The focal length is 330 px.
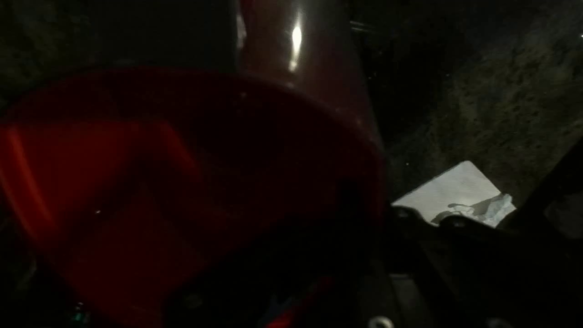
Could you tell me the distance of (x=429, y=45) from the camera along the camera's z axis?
356mm

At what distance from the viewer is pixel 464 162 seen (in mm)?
453

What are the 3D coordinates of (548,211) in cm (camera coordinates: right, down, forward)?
(37.4, 6.8, 49.1)

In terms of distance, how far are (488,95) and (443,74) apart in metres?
0.064

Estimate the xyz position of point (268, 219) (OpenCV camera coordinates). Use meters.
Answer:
(-0.015, 0.033, 0.203)

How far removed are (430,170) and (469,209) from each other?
104mm

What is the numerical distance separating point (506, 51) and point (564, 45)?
5.7 cm

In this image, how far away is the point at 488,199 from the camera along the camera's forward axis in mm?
501

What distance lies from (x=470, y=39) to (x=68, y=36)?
1.427ft

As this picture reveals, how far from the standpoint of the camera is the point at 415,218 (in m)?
0.125

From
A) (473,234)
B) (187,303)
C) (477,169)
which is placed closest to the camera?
(187,303)

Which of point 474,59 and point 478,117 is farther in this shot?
point 478,117

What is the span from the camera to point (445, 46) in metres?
0.356

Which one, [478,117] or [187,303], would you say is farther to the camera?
[478,117]

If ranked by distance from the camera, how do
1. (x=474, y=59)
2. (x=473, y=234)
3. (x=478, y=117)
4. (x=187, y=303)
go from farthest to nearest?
(x=478, y=117) > (x=474, y=59) > (x=473, y=234) > (x=187, y=303)

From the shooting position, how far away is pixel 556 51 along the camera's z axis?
0.354 meters

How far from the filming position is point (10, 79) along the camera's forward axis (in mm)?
410

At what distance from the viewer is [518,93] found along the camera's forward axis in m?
0.387

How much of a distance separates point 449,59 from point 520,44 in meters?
0.070

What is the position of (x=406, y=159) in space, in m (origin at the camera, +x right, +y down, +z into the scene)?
(0.155, -0.008, 0.456)

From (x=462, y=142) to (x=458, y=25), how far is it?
0.155 metres

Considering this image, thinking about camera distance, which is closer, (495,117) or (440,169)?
(495,117)

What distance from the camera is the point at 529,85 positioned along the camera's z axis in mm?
379
